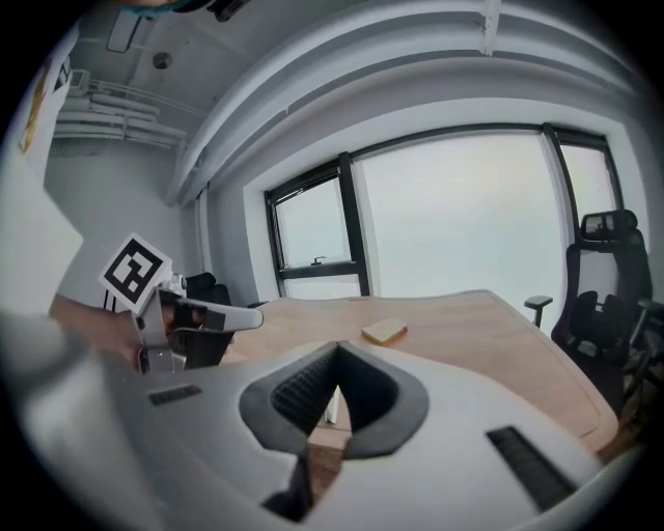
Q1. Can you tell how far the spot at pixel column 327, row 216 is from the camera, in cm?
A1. 131.9 cm

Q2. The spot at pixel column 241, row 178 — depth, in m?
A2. 1.286 m

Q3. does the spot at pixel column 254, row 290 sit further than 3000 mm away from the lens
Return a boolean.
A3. False

